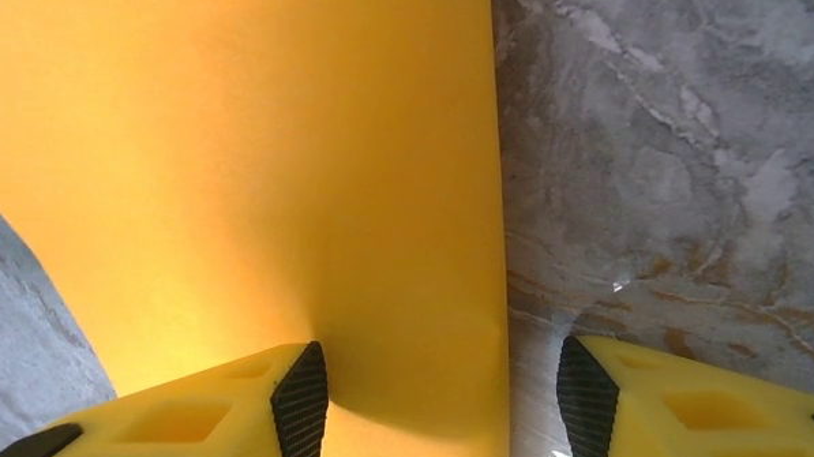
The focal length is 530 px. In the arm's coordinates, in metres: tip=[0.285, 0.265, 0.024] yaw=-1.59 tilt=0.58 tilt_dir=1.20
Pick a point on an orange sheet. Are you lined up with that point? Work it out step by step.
Orange sheet: pixel (250, 119)
Going straight down, the gripper lands at: (467, 339)
Offset right in the picture: about -0.044 m
Offset up in the picture: about 0.040 m
Picture right, in the arm's axes = (cos(yaw), sin(yaw)) = (cos(-1.59), sin(-1.59)) = (-0.019, -1.000)
Picture up, in the arm's axes = (-sin(yaw), cos(yaw)) = (1.000, -0.019)
Move = offset right * picture right + offset up * picture up = -0.044 * (-0.019, -1.000) + 0.040 * (1.000, -0.019) = (0.041, 0.043) m
New position = tip + move = (0.285, 0.265) + (0.041, 0.043) = (0.326, 0.308) m
Length of the move = sqrt(0.041^2 + 0.043^2) = 0.059 m
Lined up (within 0.02 m)? 0.059 >= 0.02, so no
